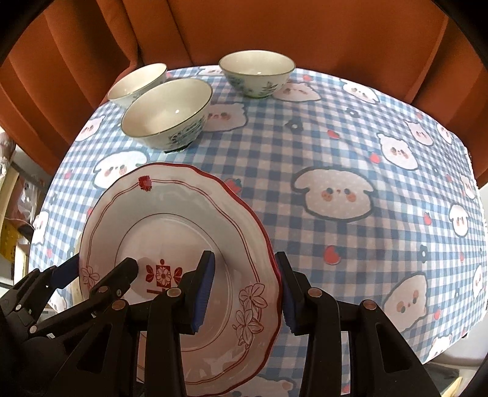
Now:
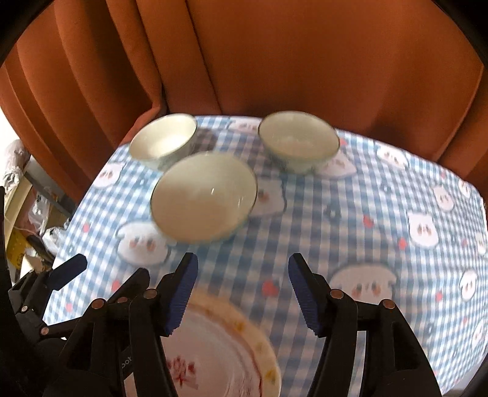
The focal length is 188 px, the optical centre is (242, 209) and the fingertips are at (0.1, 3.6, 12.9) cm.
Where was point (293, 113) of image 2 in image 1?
[252, 51]
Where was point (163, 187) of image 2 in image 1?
[135, 108]
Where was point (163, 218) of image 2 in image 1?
[131, 128]
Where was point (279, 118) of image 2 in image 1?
[240, 55]
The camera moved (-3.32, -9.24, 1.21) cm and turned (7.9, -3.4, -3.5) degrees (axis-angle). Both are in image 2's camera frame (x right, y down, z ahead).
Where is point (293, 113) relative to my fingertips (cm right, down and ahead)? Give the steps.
In image 1: (252, 51)
Lens distortion: large, but it mostly cancels out here
With the camera's turn undone = (252, 51) rotated by (-7.9, 3.4, 3.5) degrees = (270, 91)
Disparity in x = 270 - 293 = -23 px
Pixels from centre = 270 - 242 = 28 px
Depth = (focal length · move right - pixels from centre · move ahead) / disparity = (188 · (-3.32) - 28 · 1.21) / (-23) = (-624.16 - 33.88) / (-23) = -658.04 / (-23) = 28.6 cm
Right of the camera ≈ 8.8 cm
Down from the camera ≈ -16.6 cm
From the fingertips = (right, down, depth) - fingertips = (8.8, -16.6, 28.6) - (0.1, 3.6, 12.9) = (8.7, -20.2, 15.7) cm
Would the fingertips close on that exact spot? no
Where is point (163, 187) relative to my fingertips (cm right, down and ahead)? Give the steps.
In image 1: (135, 108)
Lens distortion: too large to triangulate
Estimated depth ≈ 22.3 cm
Right of the camera ≈ -10.0 cm
Down from the camera ≈ -2.9 cm
From the fingertips = (right, down, depth) - fingertips = (-10.0, -2.9, 22.3) - (0.1, 3.6, 12.9) = (-10.1, -6.5, 9.4) cm
Would the fingertips close on that exact spot? no
